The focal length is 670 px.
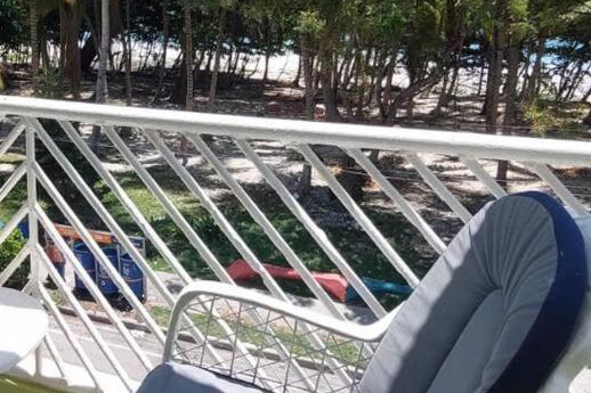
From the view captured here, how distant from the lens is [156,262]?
468 inches

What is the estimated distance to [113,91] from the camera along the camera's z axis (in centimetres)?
2167

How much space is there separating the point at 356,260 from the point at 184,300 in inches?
427

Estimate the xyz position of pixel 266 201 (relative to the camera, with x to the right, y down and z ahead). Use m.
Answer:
(-0.67, 0.08, 14.78)

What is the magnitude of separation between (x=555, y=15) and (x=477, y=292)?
39.3 ft

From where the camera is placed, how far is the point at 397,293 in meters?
8.90

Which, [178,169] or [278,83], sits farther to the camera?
[278,83]

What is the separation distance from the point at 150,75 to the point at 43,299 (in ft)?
79.7

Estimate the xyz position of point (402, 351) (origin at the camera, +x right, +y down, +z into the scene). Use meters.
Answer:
(0.19, 0.29, 1.33)

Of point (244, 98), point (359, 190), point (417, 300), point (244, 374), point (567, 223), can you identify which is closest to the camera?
point (567, 223)

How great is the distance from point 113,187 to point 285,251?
1.64 ft

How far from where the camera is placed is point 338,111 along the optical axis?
16560mm

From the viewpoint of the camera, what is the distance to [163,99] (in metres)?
22.8

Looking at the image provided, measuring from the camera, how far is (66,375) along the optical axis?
190 centimetres

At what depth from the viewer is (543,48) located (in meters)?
15.1

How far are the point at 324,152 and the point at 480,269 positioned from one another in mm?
15632

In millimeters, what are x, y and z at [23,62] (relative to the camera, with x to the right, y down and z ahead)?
(-10569, -5205, 24360)

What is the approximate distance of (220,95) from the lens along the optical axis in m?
23.3

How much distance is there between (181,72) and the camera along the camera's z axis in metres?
22.7

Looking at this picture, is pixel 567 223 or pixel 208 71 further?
pixel 208 71

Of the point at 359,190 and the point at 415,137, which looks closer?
the point at 415,137

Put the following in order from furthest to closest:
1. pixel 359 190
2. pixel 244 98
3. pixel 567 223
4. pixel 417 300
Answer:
pixel 244 98
pixel 359 190
pixel 417 300
pixel 567 223

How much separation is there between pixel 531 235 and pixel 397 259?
1.53 ft
